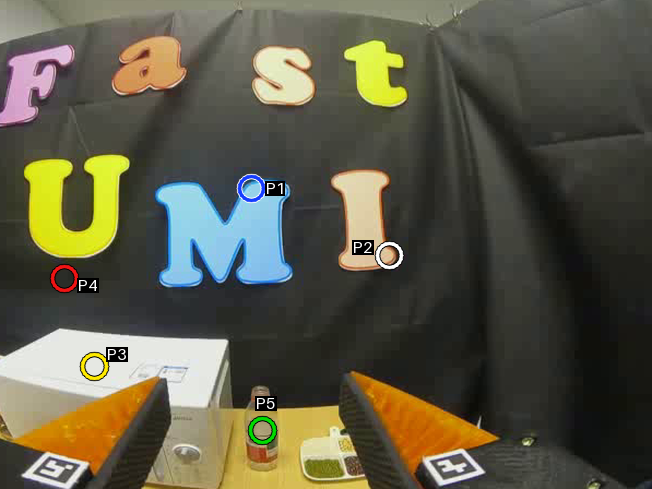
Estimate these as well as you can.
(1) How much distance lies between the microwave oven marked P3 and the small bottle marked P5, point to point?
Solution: 31.8 cm.
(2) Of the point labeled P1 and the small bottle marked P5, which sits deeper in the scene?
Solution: The point labeled P1.
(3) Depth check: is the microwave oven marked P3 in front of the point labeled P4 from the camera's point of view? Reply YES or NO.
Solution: YES.
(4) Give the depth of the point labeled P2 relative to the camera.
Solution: 94.8 cm.
